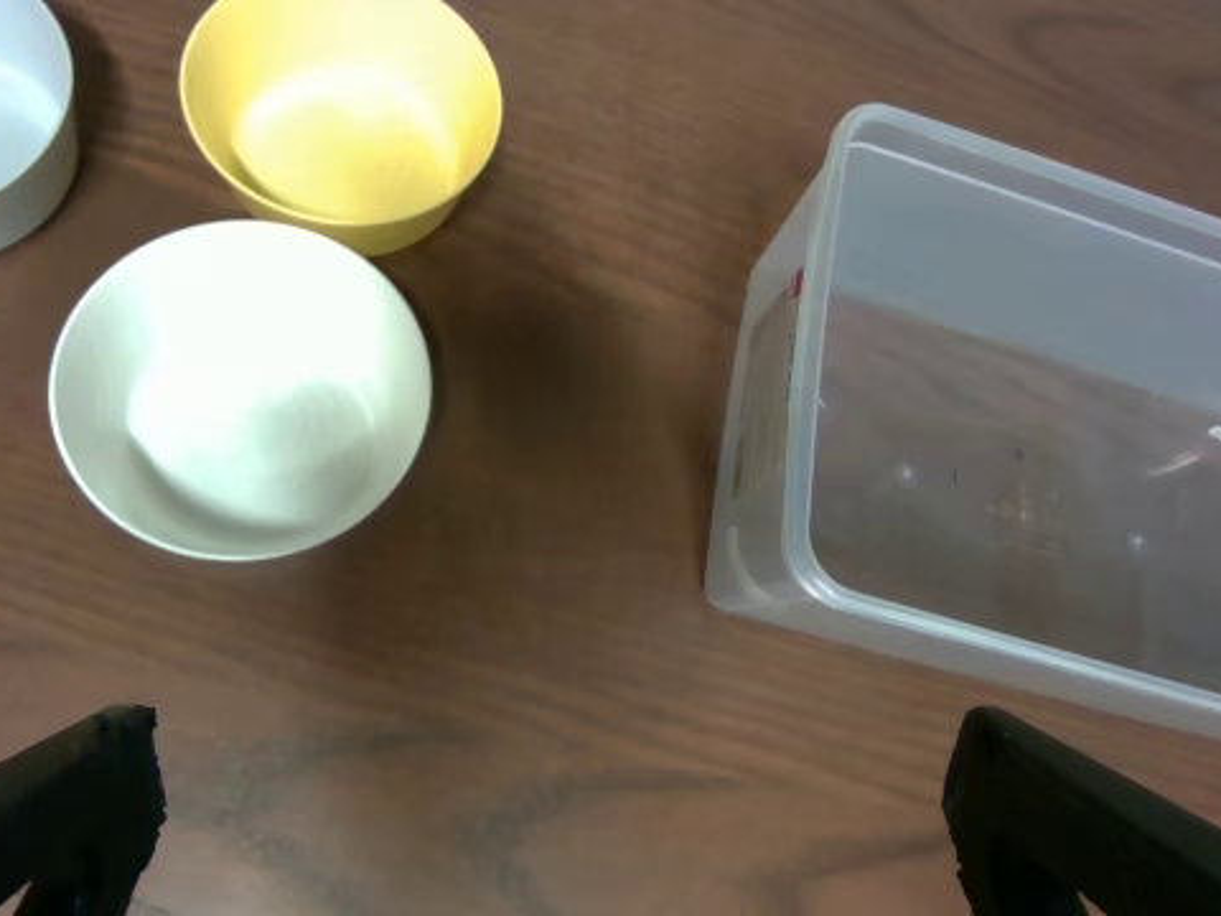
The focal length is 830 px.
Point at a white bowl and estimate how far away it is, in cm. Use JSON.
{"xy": [240, 367], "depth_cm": 31.3}
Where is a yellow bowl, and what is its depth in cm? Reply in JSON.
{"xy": [342, 92], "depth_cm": 36.0}
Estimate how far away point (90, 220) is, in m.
0.323
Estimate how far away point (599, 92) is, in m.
0.394
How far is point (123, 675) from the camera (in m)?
0.280
